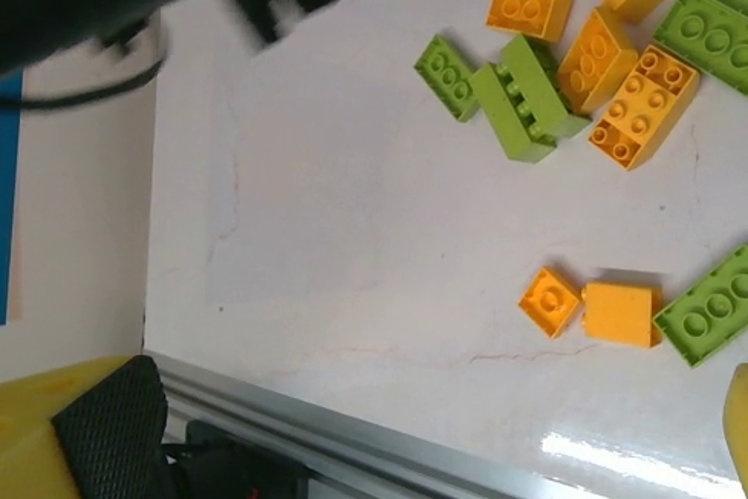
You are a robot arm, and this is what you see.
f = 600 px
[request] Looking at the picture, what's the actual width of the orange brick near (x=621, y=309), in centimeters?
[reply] ~3.6 cm
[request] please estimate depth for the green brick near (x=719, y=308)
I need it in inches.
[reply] ~12.0 in
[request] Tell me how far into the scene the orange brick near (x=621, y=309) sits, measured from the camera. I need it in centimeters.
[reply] ~33.1 cm
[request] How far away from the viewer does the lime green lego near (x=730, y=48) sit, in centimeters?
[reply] ~31.0 cm
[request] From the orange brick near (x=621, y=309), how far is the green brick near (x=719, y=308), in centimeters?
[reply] ~5.0 cm
